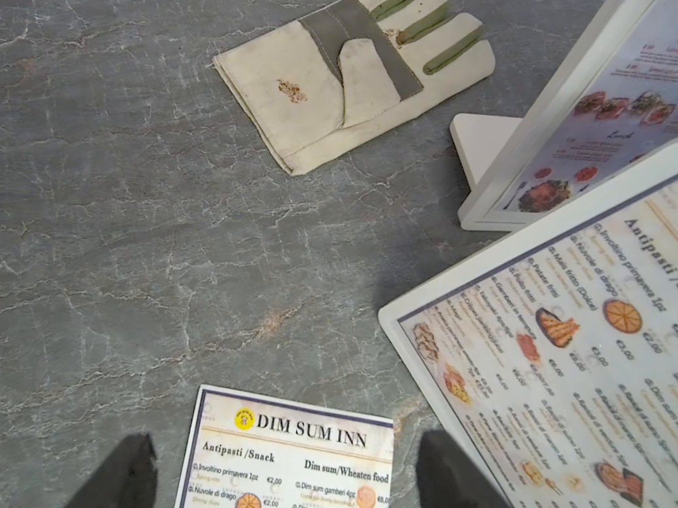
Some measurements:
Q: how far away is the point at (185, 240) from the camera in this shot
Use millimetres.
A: About 326 millimetres from the camera.
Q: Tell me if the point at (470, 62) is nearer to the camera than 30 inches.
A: Yes.
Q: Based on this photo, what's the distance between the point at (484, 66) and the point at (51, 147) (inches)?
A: That's roughly 16.1 inches.
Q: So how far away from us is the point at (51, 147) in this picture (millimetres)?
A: Maybe 312 millimetres.
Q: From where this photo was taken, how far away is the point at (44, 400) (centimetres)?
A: About 27.3 centimetres from the camera.
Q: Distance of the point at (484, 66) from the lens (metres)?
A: Its depth is about 0.452 metres.
